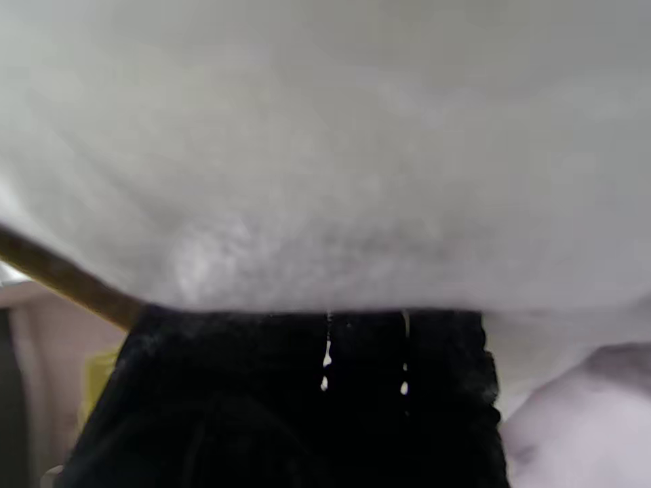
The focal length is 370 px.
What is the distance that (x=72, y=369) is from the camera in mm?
669

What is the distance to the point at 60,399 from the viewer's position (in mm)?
615

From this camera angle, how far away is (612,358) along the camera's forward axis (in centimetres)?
13.1

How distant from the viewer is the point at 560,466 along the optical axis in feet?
0.532

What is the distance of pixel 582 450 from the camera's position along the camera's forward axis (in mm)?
152

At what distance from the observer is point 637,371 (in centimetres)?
12.7

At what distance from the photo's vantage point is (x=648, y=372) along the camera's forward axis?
0.124 m

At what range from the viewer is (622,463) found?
14.1cm

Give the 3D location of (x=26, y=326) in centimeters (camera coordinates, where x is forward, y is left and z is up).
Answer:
(73.4, 65.9, -18.1)

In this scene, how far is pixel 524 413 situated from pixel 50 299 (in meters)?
0.984

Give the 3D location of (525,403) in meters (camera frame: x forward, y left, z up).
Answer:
(0.164, -0.084, -0.068)

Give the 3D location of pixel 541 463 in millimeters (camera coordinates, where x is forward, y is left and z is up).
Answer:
(170, -94, -97)

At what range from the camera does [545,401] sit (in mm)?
157

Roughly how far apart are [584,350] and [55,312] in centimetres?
96.7

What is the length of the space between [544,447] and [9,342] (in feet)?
3.043
